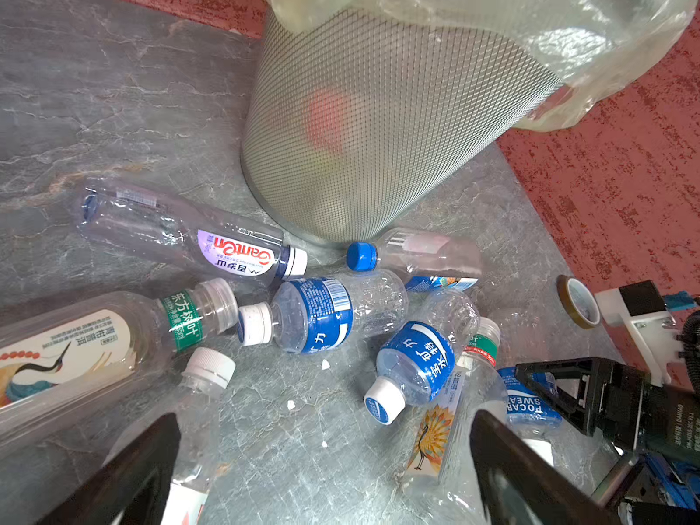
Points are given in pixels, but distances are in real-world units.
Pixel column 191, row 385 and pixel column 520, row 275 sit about 53.9 cm from each other.
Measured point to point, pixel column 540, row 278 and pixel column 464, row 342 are 34.2 cm apart.
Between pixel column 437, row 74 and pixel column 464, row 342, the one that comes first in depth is pixel column 437, row 74.
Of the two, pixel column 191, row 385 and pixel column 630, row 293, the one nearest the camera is pixel column 191, row 385.
